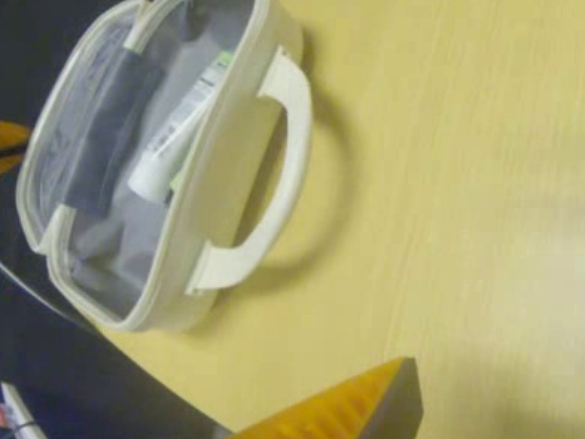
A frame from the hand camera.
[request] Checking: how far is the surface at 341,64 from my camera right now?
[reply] 30.8 cm
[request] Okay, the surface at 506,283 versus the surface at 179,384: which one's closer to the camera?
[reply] The surface at 506,283
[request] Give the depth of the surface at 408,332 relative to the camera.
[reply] 23.2 cm
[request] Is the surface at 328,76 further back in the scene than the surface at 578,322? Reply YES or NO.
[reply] YES
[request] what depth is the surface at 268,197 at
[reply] 31.9 cm
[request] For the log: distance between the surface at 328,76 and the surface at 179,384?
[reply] 29.4 cm
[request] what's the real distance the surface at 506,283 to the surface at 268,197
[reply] 17.0 cm
